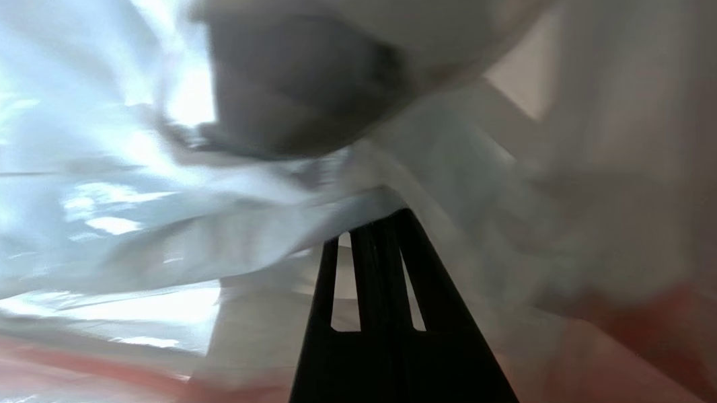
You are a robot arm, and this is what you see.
**Let me know the depth of the spot at pixel x=40, y=53.**
The depth is 0.105m.

**How long would a straight line from the spot at pixel x=27, y=43 to the spot at pixel x=5, y=26 be?**
Best guess: 0.006m.

**Find the distance between the spot at pixel x=40, y=53 and the spot at pixel x=53, y=72.**
0.005m

**Straight-line distance, the spot at pixel x=43, y=85 to the spot at pixel x=25, y=38?**
Around 0.011m, point to point.

**What is the depth value of the spot at pixel x=53, y=72?**
It's about 0.107m away.

